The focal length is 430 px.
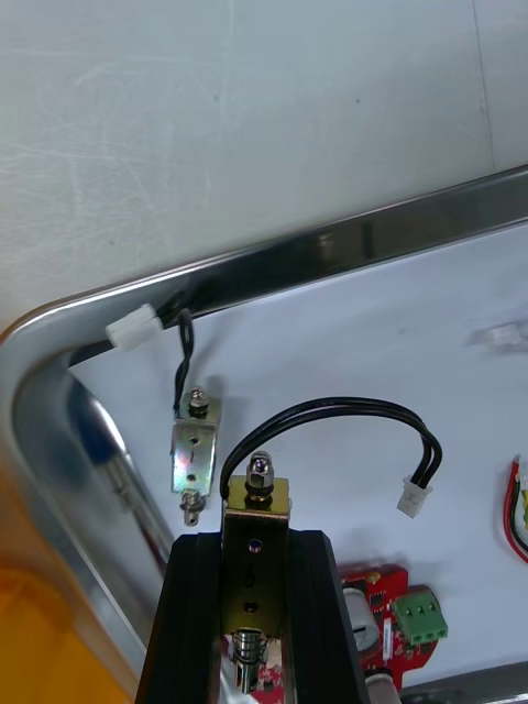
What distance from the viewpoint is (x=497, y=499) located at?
0.541ft

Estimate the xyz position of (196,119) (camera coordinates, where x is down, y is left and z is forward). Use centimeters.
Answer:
(-5.9, 1.5, 11.4)

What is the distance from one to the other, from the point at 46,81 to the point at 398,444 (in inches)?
6.06

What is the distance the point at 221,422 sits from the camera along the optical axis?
0.149 metres

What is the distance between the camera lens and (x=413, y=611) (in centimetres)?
17.3

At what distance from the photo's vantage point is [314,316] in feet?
0.441

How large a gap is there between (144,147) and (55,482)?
0.099 metres

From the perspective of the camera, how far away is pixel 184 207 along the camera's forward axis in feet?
0.401

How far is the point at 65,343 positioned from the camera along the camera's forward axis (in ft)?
0.351

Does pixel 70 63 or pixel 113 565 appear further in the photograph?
pixel 113 565

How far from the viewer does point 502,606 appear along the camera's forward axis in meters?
0.189

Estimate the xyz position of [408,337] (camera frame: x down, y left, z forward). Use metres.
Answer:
(-0.001, -0.049, 0.138)

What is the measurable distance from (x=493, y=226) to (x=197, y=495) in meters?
0.119

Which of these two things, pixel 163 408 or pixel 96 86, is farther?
pixel 163 408

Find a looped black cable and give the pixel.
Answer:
[330,415]

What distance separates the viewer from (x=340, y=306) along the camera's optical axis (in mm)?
133

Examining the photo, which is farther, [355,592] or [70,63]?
[355,592]

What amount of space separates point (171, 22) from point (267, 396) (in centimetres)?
10.8
